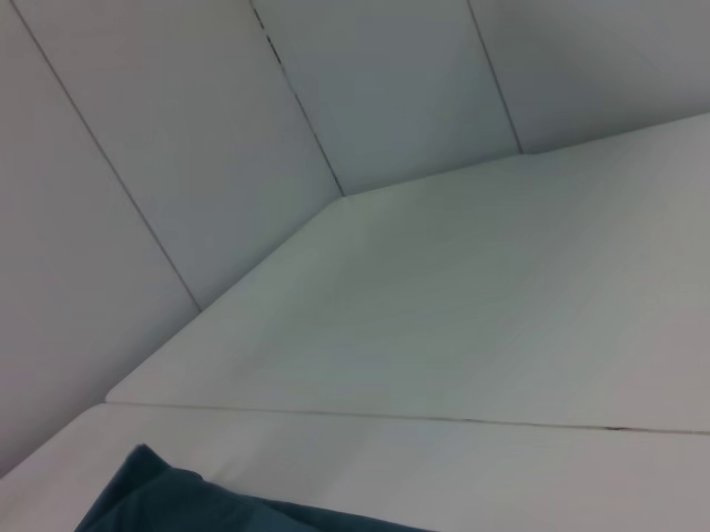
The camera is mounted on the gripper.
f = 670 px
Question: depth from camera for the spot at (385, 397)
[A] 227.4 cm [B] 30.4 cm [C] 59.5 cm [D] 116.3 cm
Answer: [C] 59.5 cm

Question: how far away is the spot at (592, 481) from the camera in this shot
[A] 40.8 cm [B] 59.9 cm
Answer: [A] 40.8 cm

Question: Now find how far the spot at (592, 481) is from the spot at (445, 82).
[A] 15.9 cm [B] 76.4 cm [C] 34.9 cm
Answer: [B] 76.4 cm

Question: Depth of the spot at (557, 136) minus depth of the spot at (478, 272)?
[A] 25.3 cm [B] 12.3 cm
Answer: [A] 25.3 cm

